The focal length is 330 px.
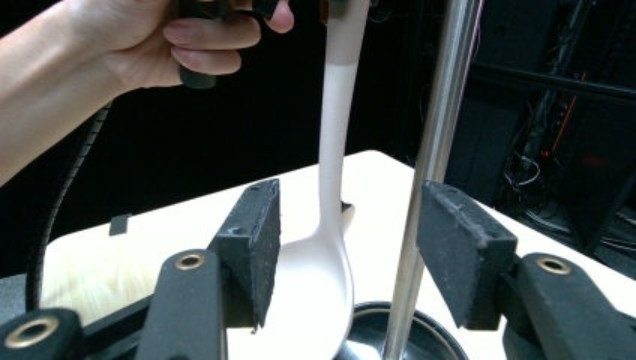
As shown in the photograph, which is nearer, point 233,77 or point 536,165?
point 233,77

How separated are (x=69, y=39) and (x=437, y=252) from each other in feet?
0.762

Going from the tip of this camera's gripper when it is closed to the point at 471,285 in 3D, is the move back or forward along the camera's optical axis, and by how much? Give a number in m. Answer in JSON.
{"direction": "back", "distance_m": 0.040}

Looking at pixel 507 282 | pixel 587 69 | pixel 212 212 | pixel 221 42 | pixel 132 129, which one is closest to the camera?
pixel 507 282

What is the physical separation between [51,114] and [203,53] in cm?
10.4

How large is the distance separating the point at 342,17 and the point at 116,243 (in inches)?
17.28

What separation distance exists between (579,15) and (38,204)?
2088 millimetres

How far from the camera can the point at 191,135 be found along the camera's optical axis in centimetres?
106.2

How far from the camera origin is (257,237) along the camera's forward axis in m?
0.076

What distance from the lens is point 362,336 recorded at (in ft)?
1.044

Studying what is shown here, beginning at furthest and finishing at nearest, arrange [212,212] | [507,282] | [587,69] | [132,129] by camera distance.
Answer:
[587,69], [132,129], [212,212], [507,282]

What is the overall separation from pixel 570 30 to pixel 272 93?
1310mm

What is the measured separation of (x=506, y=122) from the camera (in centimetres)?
121.3

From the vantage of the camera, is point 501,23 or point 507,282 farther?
point 501,23

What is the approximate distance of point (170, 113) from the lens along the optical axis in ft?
3.266

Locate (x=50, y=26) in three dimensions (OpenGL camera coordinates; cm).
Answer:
(-15.7, 9.0, -19.1)

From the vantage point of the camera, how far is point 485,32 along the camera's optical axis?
1.191 metres

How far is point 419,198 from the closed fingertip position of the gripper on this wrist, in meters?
0.101

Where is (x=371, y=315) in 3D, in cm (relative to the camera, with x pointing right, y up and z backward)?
(5.6, -14.2, -33.9)

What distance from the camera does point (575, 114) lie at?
1499mm

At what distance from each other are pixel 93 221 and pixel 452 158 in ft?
4.499

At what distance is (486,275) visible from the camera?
2.76 inches

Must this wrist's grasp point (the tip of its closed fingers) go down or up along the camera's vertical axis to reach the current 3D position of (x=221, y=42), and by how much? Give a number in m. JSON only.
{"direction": "up", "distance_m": 0.094}

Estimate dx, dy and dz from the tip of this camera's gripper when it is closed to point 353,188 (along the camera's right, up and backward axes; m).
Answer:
(0.054, -0.008, -0.466)

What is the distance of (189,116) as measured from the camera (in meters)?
1.031

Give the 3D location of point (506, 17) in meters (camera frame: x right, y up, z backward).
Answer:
(0.657, 0.568, -1.128)
